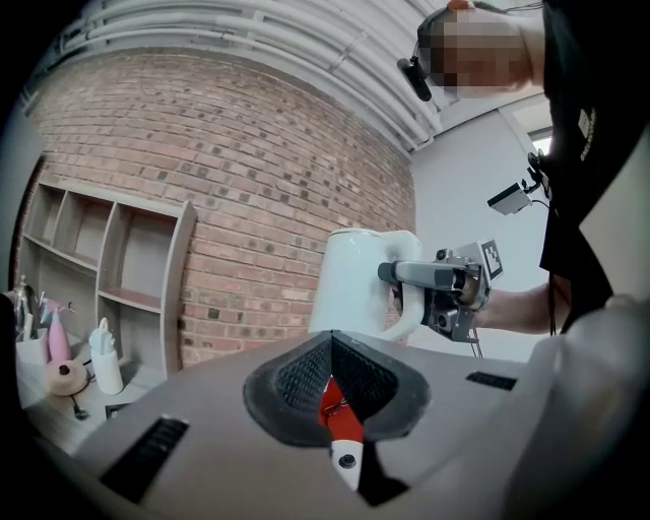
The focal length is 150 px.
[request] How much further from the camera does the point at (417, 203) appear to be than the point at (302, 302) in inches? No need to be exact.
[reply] 25 inches.
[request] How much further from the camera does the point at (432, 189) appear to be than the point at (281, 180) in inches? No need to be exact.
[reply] 22 inches.
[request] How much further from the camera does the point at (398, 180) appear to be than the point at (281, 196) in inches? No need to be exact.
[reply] 21 inches.
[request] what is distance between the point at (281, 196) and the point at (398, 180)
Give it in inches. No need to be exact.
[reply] 42 inches.
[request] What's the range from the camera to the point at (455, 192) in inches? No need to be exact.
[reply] 40 inches.
